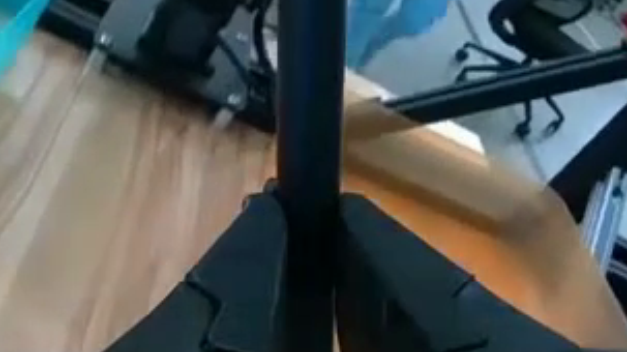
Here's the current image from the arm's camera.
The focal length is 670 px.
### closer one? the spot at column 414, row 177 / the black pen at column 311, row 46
Between the black pen at column 311, row 46 and the spot at column 414, row 177, the nearer to the camera turns out to be the black pen at column 311, row 46.

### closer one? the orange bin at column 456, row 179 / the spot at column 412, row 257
Between the spot at column 412, row 257 and the orange bin at column 456, row 179, the nearer to the camera turns out to be the spot at column 412, row 257.

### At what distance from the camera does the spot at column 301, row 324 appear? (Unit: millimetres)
The range from the camera to the spot at column 301, row 324 is 104mm.

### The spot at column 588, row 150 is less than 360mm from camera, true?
No.

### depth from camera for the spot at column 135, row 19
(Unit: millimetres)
The z-distance from the camera to the spot at column 135, row 19 is 522mm.

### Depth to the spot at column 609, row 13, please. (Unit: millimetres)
The range from the camera to the spot at column 609, row 13 is 4959mm.

